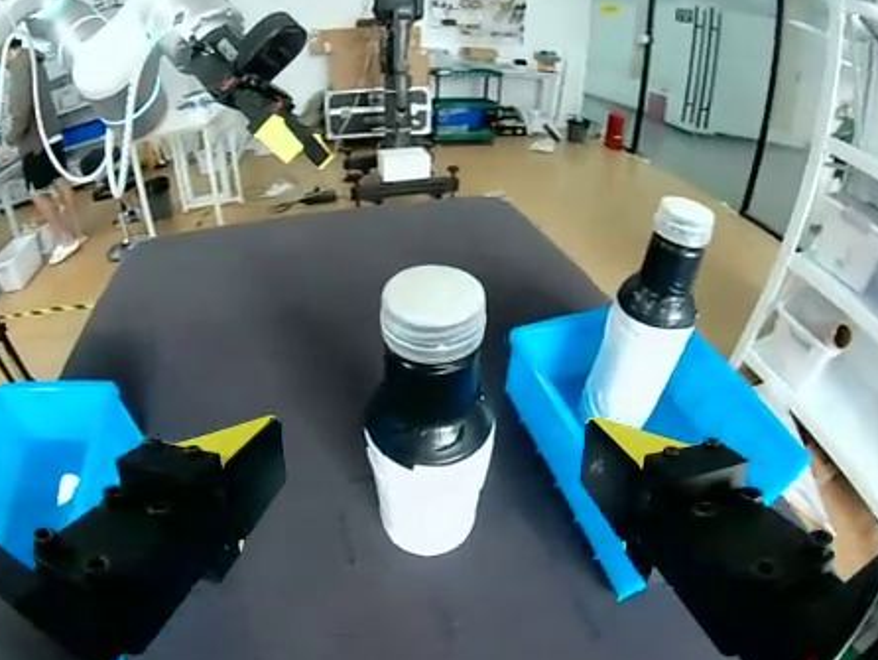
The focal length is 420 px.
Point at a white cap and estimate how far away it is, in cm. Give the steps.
Pixel: (432, 320)
Endpoints: (380, 315), (485, 315)
Span in pixels = 485 − 380 = 105 px
True span ≈ 3.8 cm
Depth = focal length × true span ÷ span in pixels = 420 × 3.8 ÷ 105 = 15.2 cm
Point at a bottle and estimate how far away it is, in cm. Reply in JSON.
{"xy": [652, 322], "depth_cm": 25.0}
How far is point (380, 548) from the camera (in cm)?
23.7
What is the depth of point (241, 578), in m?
0.199
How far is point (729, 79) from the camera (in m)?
2.619
